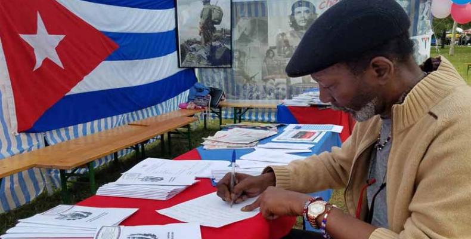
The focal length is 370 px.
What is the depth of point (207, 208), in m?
1.212
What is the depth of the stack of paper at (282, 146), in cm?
213.9
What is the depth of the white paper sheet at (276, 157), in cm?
188.9
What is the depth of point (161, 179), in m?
1.523
